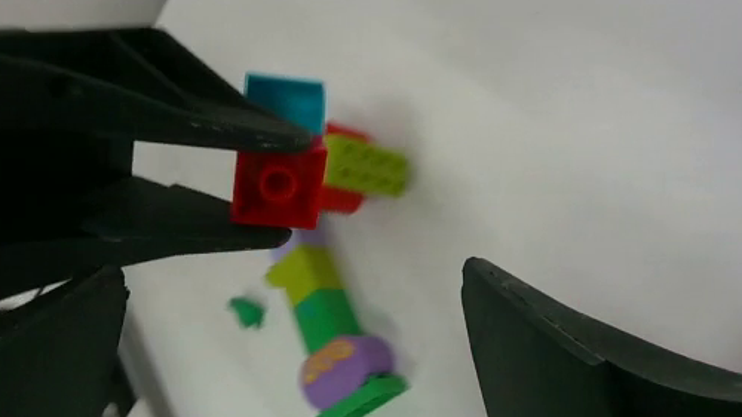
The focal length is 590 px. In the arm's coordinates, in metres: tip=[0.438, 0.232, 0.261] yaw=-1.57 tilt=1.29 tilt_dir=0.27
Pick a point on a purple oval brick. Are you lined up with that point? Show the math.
Purple oval brick: pixel (342, 365)
Spot straight below the gripper: (597, 330)
Gap right in the picture: about -0.158 m
Gap up in the picture: about -0.014 m
Picture right, in the arm's axes = (cos(yaw), sin(yaw)) = (cos(-1.57), sin(-1.57)) = (0.001, -1.000)
Picture up, in the arm's axes = (-sin(yaw), cos(yaw)) = (1.000, 0.001)
Move = gap right * picture right + gap up * picture up = -0.158 * (0.001, -1.000) + (-0.014) * (1.000, 0.001) = (-0.014, 0.158) m
New position = tip + move = (0.438, 0.232) + (-0.014, 0.158) = (0.424, 0.390) m
Distance to move = sqrt((-0.014)^2 + 0.158^2) = 0.159 m
Lined up (within 0.02 m)? 0.159 >= 0.02, so no
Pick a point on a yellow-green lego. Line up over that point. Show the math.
Yellow-green lego: pixel (364, 168)
Spot straight below the gripper: (597, 330)
Gap right in the picture: about -0.115 m
Gap up in the picture: about 0.109 m
Picture right, in the arm's axes = (cos(yaw), sin(yaw)) = (cos(-1.57), sin(-1.57)) = (0.001, -1.000)
Picture up, in the arm's axes = (-sin(yaw), cos(yaw)) = (1.000, 0.001)
Move = gap right * picture right + gap up * picture up = -0.115 * (0.001, -1.000) + 0.109 * (1.000, 0.001) = (0.109, 0.115) m
New position = tip + move = (0.438, 0.232) + (0.109, 0.115) = (0.547, 0.347) m
Distance to move = sqrt(0.109^2 + 0.115^2) = 0.158 m
Lined up to begin with (within 0.02 m)? 0.158 >= 0.02, so no
